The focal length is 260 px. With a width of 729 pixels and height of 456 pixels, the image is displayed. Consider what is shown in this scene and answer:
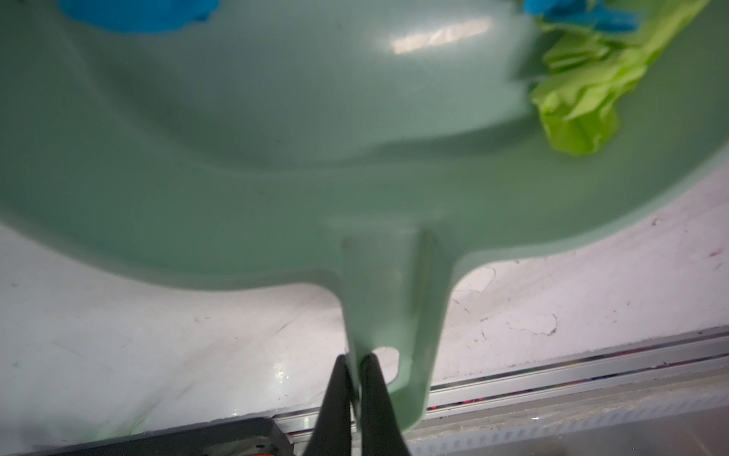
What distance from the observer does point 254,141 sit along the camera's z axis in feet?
0.23

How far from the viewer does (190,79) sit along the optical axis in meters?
0.06

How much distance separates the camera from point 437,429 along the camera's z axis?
7.87 inches

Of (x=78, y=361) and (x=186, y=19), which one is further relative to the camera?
(x=78, y=361)

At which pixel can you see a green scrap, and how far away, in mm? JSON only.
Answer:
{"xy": [580, 99], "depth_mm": 58}

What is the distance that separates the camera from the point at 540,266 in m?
0.11

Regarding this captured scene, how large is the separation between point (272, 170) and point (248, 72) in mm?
23

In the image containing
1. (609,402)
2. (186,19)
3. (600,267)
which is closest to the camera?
(186,19)

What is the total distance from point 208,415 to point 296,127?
0.18 meters

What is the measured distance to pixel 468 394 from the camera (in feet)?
0.58

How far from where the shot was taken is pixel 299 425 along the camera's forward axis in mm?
185

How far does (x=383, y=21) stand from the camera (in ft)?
0.19

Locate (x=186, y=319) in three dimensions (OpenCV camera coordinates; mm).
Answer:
(-73, 38, 110)

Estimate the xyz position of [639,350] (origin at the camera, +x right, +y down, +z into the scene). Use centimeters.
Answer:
(18.0, 7.5, 16.3)

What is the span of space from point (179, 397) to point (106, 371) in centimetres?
3.8

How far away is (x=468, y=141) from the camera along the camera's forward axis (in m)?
0.07

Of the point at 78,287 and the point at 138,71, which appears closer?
the point at 138,71

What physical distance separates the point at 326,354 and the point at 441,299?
0.09 m
